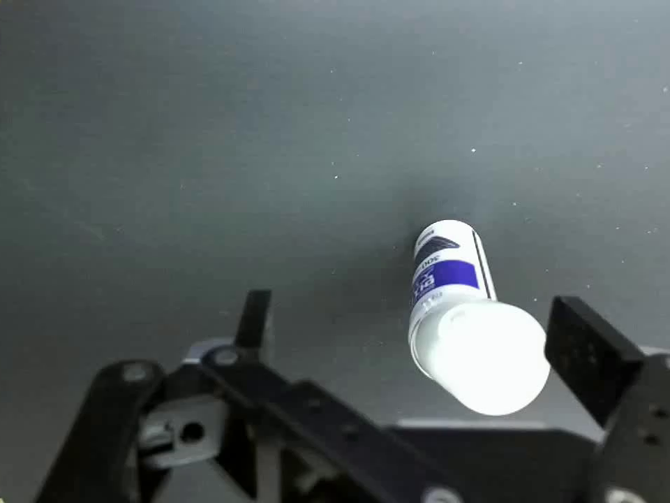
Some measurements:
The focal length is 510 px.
1. Give the depth of the point at 426,464 relative to the camera. (Unit: centimeters) Return JSON.
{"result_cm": 7.6}
2. How far does the point at 287,252 lie from the point of view of this shot? (Unit: centimeters) Return JSON.
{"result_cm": 50.9}
3. Can you tell how far the point at 122,90 is from the camera? (Unit: centimeters) Return JSON.
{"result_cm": 47.3}
4. Give the range difference of the point at 510,254 relative to the point at 455,451. (Unit: centimeters) Return JSON.
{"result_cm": 38.5}
5. Find the depth of the point at 511,244. (Unit: centimeters) Return JSON.
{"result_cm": 47.2}
